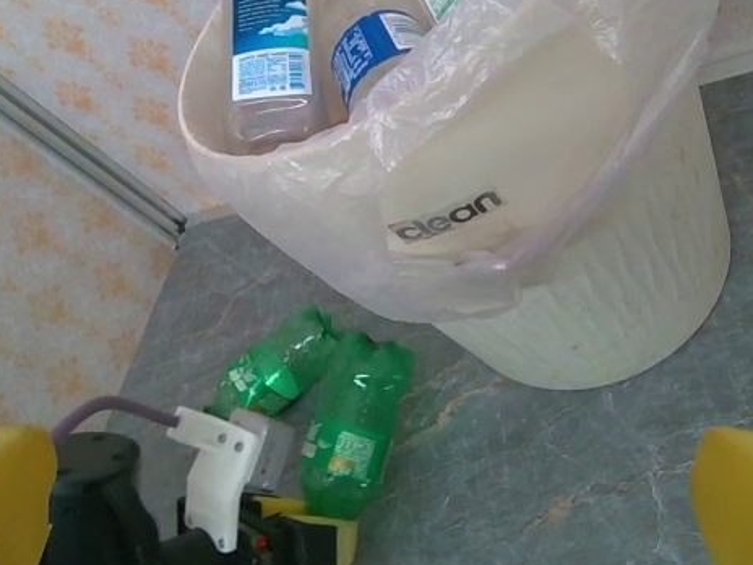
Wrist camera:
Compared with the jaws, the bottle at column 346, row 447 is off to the left.
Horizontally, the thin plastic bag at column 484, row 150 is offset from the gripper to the right.
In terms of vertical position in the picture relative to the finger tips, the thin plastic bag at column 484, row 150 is further up.
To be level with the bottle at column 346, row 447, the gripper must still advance 26.0 centimetres.
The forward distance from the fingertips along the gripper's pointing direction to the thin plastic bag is 15.6 centimetres.
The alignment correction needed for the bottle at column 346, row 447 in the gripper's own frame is 1.9 centimetres left and 26.5 centimetres down.
